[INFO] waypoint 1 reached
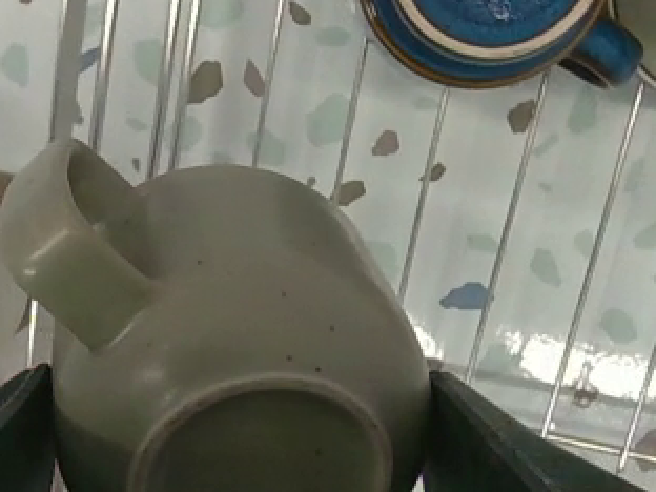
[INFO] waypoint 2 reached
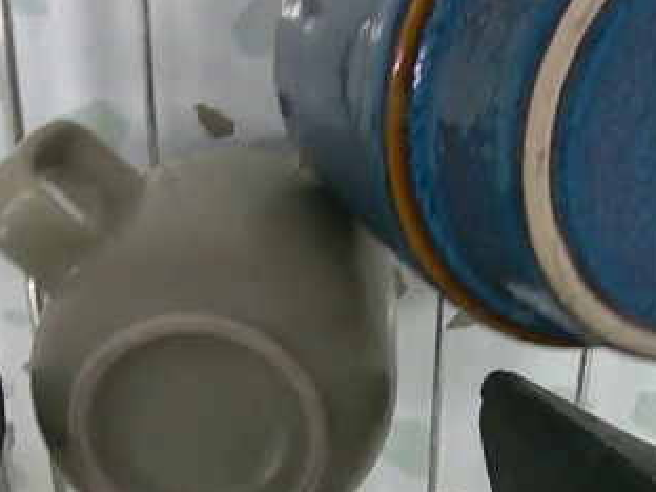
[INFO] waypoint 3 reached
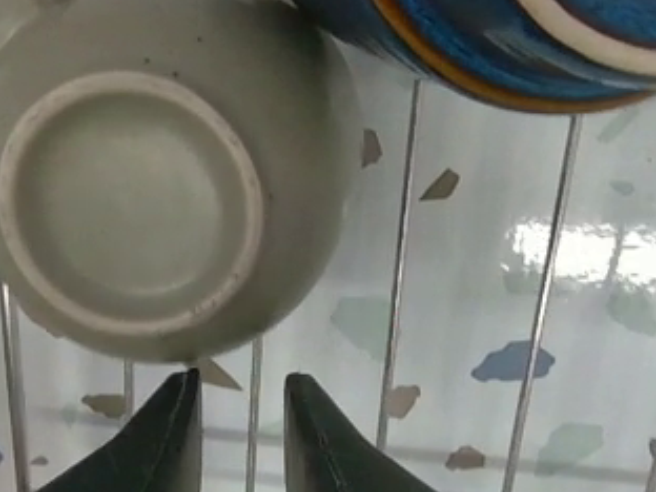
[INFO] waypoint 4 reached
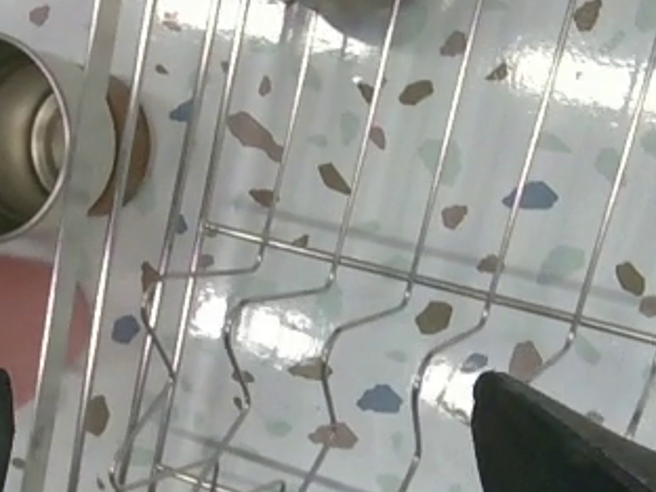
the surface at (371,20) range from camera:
34.0 centimetres.
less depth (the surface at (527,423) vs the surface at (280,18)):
The surface at (527,423).
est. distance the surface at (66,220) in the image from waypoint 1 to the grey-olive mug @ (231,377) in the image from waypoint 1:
3.1 centimetres.
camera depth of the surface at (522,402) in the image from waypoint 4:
12.6 centimetres.
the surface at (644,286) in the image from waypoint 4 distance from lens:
32.3 centimetres.
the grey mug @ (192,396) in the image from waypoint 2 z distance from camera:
11.9 centimetres.
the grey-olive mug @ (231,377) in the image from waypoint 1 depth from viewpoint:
10.9 centimetres.
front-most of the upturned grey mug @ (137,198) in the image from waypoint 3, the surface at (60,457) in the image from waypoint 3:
The upturned grey mug @ (137,198) in the image from waypoint 3.
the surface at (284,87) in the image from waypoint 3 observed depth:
12.2 centimetres.
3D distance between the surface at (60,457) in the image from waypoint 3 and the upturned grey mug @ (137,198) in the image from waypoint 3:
13.9 centimetres.
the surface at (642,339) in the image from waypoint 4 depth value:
32.5 centimetres.
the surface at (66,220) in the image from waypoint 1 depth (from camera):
10.8 centimetres.
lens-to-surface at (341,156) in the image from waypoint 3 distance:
13.4 centimetres.
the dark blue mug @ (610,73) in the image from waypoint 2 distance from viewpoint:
7.9 centimetres.
